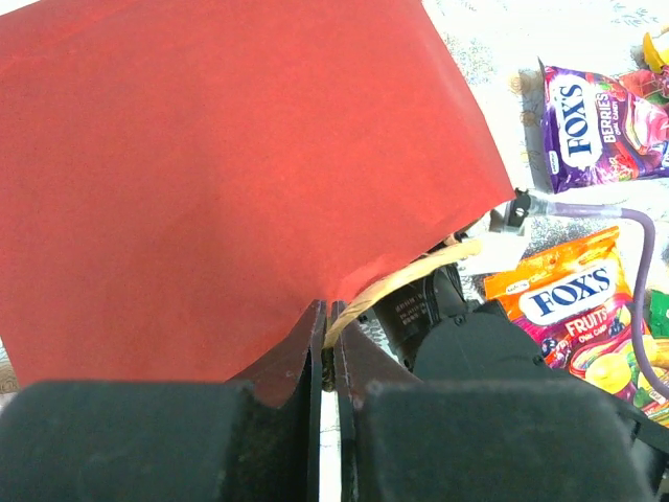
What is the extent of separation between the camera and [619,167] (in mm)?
379

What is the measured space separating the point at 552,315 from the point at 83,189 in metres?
0.351

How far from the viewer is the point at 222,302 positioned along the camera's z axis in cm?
16.1

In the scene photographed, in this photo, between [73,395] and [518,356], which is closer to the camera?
[73,395]

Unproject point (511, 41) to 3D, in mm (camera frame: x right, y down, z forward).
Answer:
(185, -229, 427)

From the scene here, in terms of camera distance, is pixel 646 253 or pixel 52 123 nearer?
pixel 52 123

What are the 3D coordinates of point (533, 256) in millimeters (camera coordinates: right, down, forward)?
(179, 0, 368)

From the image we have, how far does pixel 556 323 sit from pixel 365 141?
0.263m

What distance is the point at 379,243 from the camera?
0.555 feet

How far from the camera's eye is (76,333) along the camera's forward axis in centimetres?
16.0

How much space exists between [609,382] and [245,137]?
35.3cm

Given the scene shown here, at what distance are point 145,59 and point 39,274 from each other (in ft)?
0.356

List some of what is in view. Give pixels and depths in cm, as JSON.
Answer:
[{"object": "orange packet", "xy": [570, 314], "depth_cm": 34.6}, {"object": "purple packet", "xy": [601, 120], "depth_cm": 38.9}]

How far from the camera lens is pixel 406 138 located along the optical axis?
0.593ft

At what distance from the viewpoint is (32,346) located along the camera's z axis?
16.0 cm

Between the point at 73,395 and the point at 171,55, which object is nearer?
the point at 73,395

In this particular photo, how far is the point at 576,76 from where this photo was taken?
1.312 feet

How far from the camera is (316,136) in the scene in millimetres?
179
